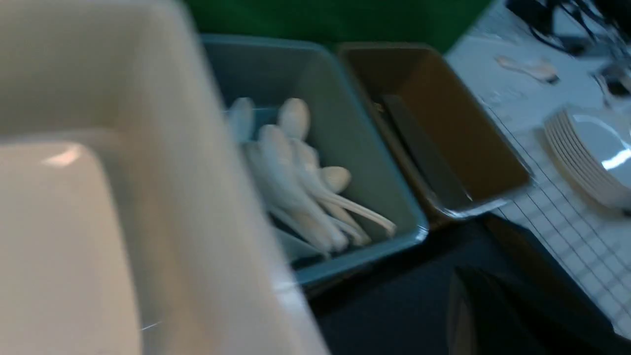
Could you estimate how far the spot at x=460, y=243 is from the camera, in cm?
That's 60.7 centimetres.
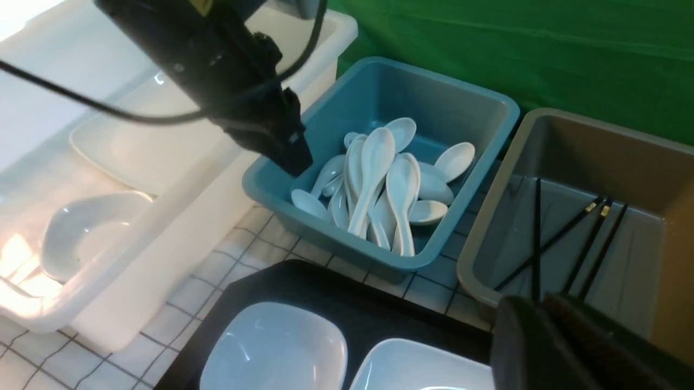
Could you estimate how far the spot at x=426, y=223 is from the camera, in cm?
That's 57.3 centimetres.
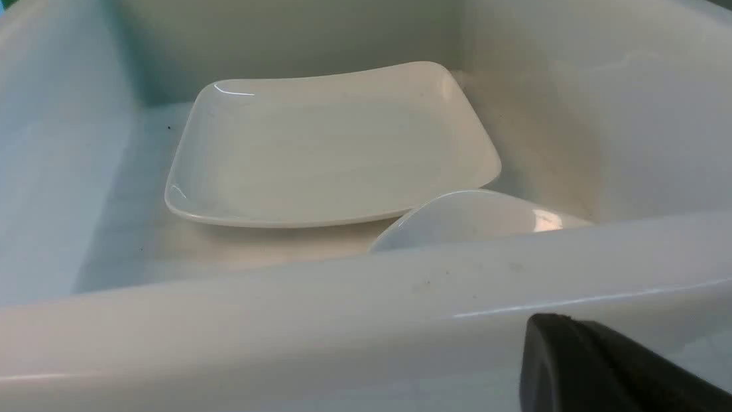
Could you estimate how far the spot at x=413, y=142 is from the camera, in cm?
That's 46.5 centimetres.
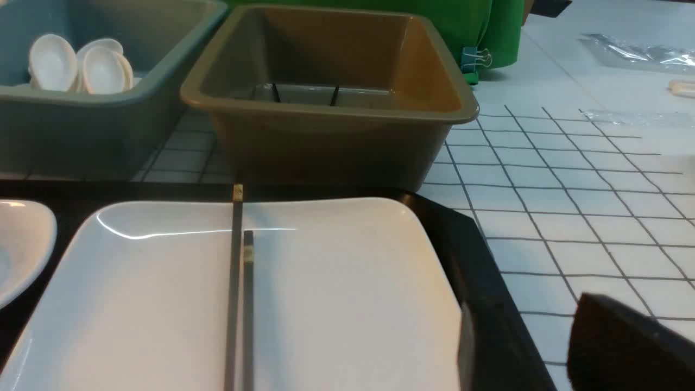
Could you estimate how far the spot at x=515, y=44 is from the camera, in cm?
That's 65.2 centimetres.
